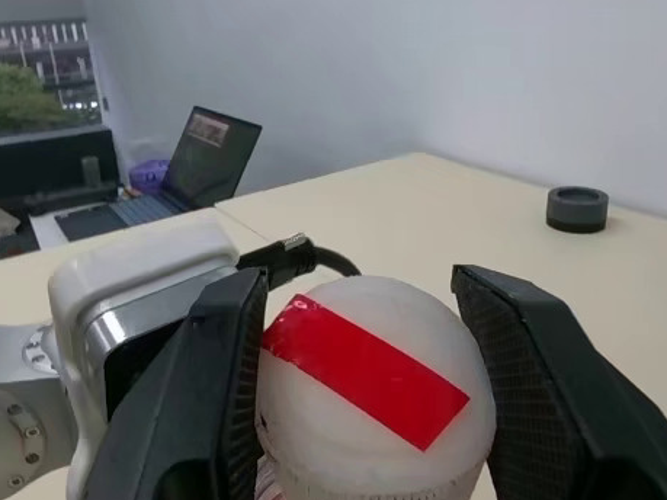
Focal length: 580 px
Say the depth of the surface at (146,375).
Roughly 6.8 centimeters.
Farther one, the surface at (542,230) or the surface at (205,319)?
The surface at (542,230).
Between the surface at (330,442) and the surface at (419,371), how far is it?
Roughly 1.5 centimeters.
